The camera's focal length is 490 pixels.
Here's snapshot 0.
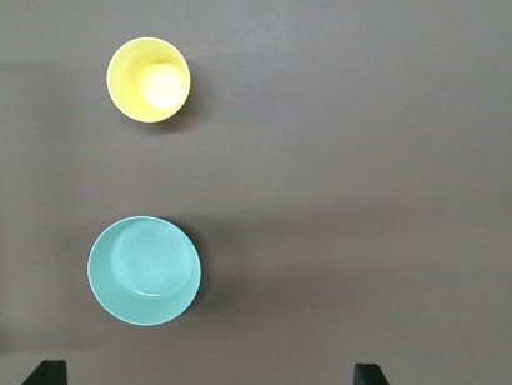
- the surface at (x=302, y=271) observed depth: 0.562m
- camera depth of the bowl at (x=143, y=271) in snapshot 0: 0.559m
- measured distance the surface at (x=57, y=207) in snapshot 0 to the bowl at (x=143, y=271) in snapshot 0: 0.124m
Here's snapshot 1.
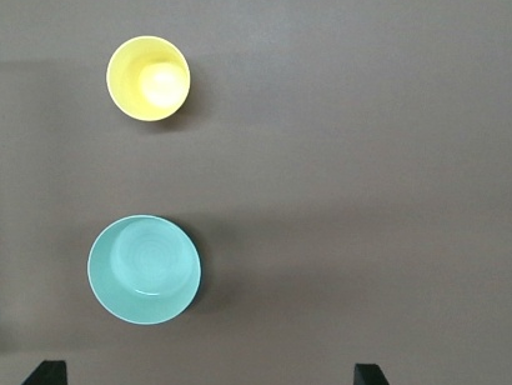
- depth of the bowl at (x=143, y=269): 0.558m
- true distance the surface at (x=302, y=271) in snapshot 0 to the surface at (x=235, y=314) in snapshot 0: 0.094m
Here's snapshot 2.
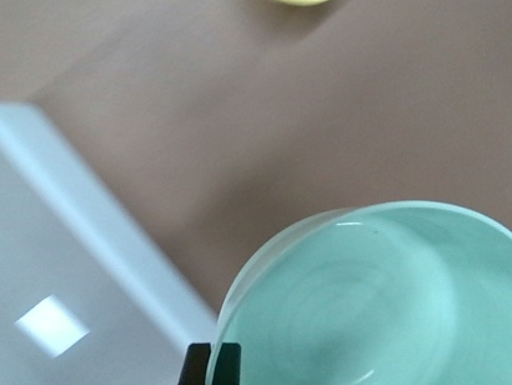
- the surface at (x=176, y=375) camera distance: 0.429m
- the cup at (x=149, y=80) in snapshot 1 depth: 0.521m
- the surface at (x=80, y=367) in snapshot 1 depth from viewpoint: 0.578m
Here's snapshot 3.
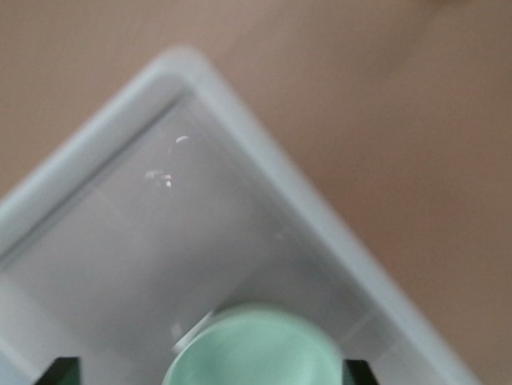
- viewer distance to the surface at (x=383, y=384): 0.371m
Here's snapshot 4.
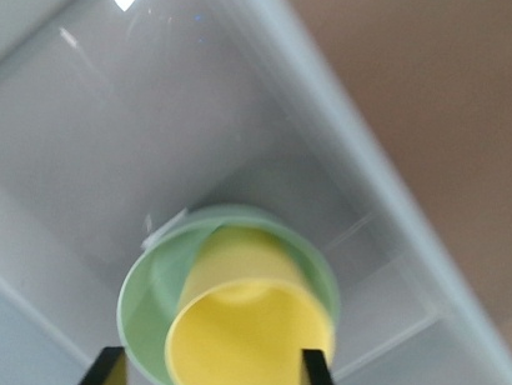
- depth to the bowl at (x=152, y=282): 0.306m
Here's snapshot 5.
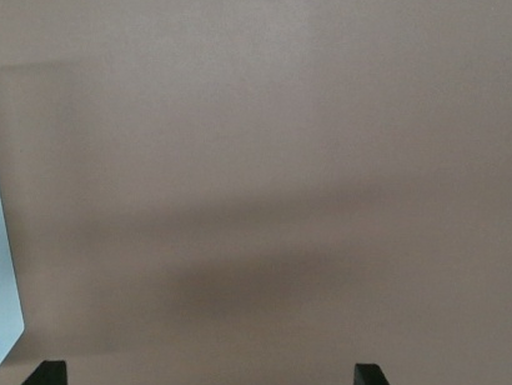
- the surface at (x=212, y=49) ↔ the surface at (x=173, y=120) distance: 0.085m
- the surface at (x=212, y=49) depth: 0.505m
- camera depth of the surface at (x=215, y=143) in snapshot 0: 0.536m
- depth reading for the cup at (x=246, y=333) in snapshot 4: 0.277m
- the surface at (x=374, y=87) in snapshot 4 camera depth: 0.274m
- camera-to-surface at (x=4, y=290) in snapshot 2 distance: 0.391m
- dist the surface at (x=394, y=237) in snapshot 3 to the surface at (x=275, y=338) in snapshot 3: 0.114m
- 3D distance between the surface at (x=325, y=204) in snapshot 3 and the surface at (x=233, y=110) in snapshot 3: 0.139m
